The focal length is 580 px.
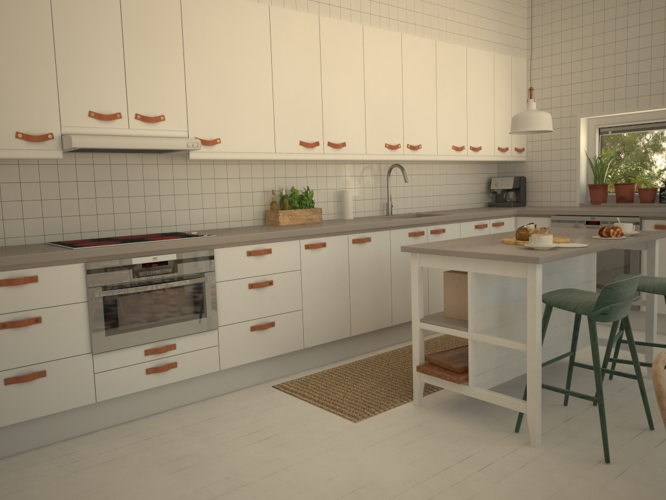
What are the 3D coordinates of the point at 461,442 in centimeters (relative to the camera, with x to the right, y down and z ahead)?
(59, 90, 265)

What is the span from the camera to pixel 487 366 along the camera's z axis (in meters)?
2.90

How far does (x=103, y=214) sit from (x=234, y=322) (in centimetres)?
99

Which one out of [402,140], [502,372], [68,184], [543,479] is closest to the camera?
[543,479]

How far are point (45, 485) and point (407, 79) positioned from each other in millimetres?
3543

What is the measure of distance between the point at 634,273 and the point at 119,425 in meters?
3.73

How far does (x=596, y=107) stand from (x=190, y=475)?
14.7 ft

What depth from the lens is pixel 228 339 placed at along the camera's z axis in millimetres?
3300

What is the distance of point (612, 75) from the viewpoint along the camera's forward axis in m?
4.92

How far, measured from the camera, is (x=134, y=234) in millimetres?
3477

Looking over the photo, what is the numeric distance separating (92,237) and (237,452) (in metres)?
1.54

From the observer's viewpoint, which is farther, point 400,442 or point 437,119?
point 437,119

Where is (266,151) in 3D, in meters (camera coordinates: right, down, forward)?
(-0.42, -0.60, 3.66)

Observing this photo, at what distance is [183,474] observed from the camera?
96.0 inches

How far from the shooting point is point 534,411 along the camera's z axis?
100 inches

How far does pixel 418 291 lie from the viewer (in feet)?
9.91

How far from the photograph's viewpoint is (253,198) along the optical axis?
401cm

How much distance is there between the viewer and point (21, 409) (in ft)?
8.60

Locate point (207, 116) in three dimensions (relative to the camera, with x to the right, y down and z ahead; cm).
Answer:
(-74, -75, 338)

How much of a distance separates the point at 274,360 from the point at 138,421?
892 mm

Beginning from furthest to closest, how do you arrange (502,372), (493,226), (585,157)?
(585,157) → (493,226) → (502,372)

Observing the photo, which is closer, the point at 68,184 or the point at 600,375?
the point at 600,375

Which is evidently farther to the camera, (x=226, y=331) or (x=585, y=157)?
(x=585, y=157)
